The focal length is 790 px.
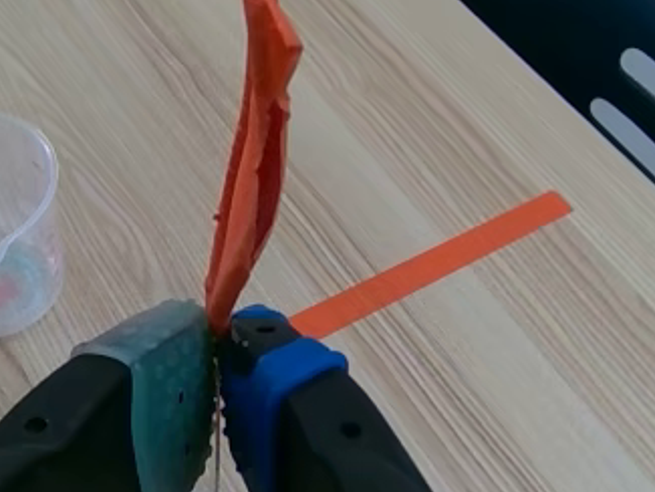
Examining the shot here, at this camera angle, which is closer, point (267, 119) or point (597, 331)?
point (267, 119)

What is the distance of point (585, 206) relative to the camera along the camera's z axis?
0.506m

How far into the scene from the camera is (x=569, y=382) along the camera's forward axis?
428 millimetres

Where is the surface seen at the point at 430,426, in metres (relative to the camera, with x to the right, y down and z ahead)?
(0.053, 0.093, 0.403)

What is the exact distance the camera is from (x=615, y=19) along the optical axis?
647 mm

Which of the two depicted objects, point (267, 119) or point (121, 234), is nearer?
point (267, 119)

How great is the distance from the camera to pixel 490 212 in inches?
19.46

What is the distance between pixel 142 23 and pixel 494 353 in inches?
13.22

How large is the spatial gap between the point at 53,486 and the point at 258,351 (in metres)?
0.035

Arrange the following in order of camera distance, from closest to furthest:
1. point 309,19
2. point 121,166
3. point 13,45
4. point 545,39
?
1. point 121,166
2. point 13,45
3. point 309,19
4. point 545,39

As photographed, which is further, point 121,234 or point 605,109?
point 605,109

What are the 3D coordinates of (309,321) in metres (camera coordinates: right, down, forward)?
(-0.010, 0.042, 0.432)

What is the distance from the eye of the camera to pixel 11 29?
547mm

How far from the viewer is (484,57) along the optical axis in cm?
58.2

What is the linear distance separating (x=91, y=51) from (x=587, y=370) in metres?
0.379

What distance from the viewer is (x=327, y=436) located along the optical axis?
87 millimetres

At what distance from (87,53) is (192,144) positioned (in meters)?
0.109

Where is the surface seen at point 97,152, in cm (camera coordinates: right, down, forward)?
(-14.2, -5.7, 48.8)

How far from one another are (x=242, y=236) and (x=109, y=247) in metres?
0.352

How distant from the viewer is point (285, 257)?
457mm

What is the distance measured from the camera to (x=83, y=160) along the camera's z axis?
1.587 feet

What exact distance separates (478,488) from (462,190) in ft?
0.636

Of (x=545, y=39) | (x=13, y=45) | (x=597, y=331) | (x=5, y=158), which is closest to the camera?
(x=5, y=158)
